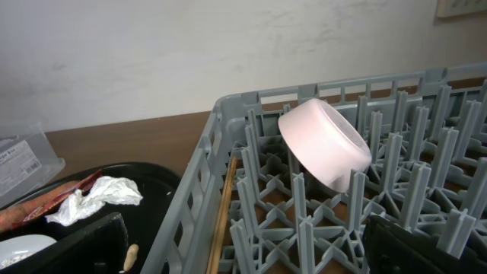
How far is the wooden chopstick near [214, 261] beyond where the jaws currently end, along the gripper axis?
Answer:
Still 9.6 centimeters.
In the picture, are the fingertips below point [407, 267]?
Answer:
No.
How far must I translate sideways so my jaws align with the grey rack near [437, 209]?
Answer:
Close to 20.8 centimeters right.
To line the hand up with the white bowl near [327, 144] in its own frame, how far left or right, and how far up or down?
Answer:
It's 8.8 centimeters right and 4.3 centimeters down in the gripper's frame.
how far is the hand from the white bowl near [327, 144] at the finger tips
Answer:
About 18.5 centimeters from the white bowl near [327, 144].
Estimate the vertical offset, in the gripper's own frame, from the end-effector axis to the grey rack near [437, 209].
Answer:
The TCP, moving up or down in the gripper's own frame to center on the grey rack near [437, 209], needs to go 10.8 centimeters down.
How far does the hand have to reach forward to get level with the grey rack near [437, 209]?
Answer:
13.4 centimeters ahead.
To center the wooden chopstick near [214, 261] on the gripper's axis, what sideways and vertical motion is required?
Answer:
It's 2.7 centimeters left and 14.0 centimeters down.
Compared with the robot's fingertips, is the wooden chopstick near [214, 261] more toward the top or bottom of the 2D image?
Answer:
The wooden chopstick near [214, 261] is closer to the bottom edge than the robot's fingertips.
